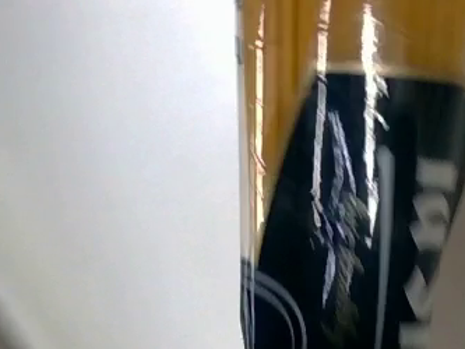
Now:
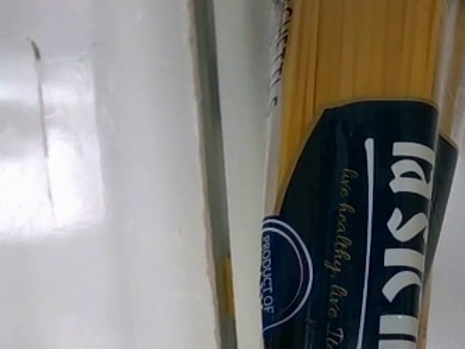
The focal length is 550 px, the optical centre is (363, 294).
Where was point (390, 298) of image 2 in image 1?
moved
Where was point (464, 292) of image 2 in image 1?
hidden
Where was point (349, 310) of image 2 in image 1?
moved
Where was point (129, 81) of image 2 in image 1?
out of view
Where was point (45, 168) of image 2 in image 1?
out of view
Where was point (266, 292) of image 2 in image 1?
moved
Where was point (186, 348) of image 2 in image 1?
out of view
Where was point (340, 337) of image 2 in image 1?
moved
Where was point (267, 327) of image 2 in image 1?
moved
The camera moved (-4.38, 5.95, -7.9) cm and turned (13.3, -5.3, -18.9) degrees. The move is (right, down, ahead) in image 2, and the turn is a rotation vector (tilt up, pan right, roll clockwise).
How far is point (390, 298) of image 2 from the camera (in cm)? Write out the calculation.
Match in image 1: it moved, so can't triangulate
Estimated depth ≈ 12.9 cm
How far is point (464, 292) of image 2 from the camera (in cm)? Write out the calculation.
Match in image 1: hidden, so can't triangulate
Estimated depth ≈ 26.5 cm
